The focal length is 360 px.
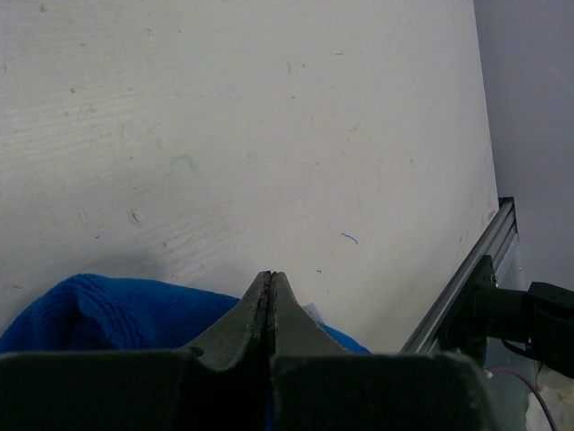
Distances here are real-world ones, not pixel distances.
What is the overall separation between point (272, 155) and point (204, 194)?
0.06 meters

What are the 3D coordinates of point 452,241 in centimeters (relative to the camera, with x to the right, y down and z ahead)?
(20.9, 3.2, 44.3)

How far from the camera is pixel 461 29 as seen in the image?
490 millimetres

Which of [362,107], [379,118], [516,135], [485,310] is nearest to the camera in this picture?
[362,107]

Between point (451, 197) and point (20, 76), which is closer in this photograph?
point (20, 76)

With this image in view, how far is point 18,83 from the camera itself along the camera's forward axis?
5.19 inches

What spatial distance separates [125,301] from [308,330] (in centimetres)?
6.7

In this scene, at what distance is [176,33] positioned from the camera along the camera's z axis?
0.586 feet

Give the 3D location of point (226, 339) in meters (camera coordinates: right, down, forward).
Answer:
(-0.014, 0.028, 0.080)

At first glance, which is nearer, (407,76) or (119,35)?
(119,35)

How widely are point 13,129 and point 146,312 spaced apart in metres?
0.08

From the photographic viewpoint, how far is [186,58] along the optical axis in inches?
7.16

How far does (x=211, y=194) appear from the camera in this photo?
0.19 meters

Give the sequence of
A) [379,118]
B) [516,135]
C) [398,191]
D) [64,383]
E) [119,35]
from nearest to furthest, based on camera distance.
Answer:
[64,383] < [119,35] < [379,118] < [398,191] < [516,135]

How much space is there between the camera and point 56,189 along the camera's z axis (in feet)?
0.46

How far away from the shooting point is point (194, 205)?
0.601 feet

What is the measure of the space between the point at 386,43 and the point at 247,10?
174mm

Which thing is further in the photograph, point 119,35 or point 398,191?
point 398,191

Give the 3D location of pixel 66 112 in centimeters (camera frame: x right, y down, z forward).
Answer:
(-8.9, -4.1, 14.3)

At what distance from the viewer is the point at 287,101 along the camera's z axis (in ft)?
0.77

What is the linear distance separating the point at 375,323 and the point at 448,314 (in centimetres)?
15.5

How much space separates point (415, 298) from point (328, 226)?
0.534 ft

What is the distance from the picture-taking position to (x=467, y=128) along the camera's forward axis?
0.50 metres
